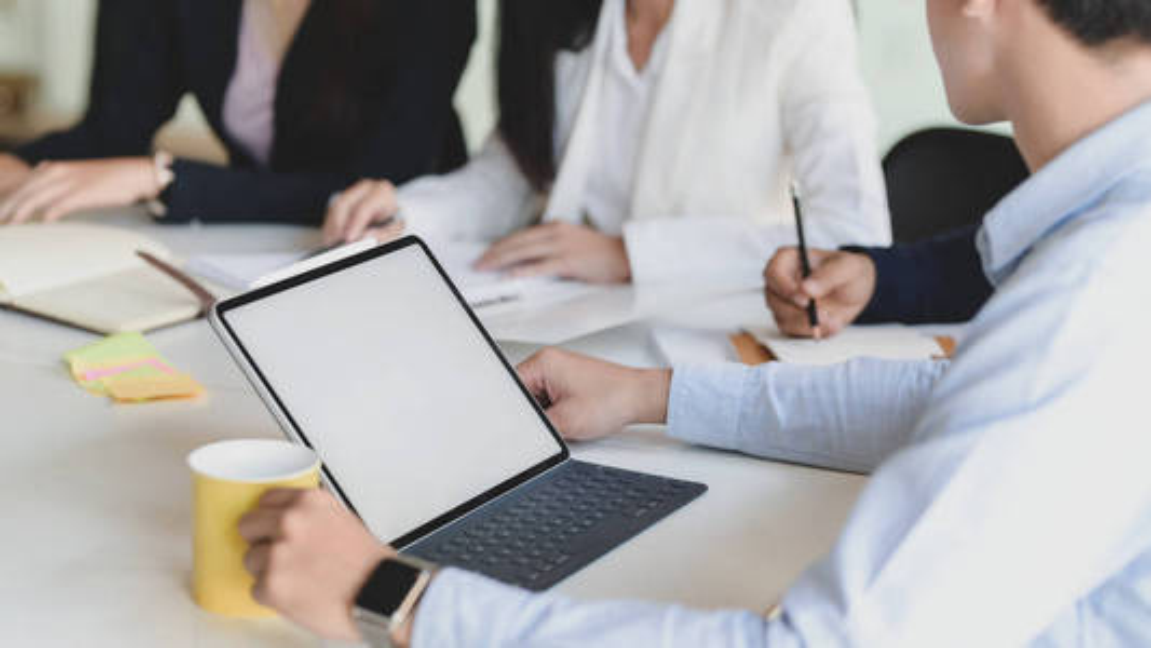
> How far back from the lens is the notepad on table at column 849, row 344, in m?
Approximately 1.68 metres
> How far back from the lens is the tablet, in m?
Approximately 1.35 metres
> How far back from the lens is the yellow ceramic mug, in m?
Approximately 1.20 metres
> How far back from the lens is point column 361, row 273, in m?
Approximately 1.39 metres
